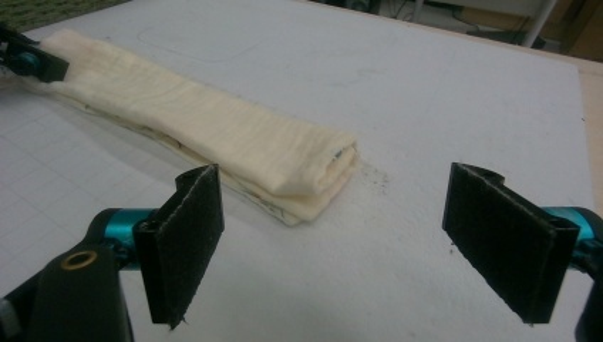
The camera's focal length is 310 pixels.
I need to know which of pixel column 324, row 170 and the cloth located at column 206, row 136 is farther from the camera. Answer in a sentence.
As for pixel column 324, row 170 and the cloth located at column 206, row 136, the farther away is the cloth located at column 206, row 136.
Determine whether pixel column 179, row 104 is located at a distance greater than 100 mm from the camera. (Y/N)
Y
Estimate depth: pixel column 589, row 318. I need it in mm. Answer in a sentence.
In this image, the depth of pixel column 589, row 318 is roughly 60 mm.
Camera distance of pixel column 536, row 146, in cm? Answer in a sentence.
From the lens, pixel column 536, row 146 is about 24.2 cm away.
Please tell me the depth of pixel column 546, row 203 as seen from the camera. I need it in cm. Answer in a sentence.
The depth of pixel column 546, row 203 is 20.1 cm.
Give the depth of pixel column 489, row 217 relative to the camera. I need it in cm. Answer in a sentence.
Pixel column 489, row 217 appears at a camera distance of 8.1 cm.
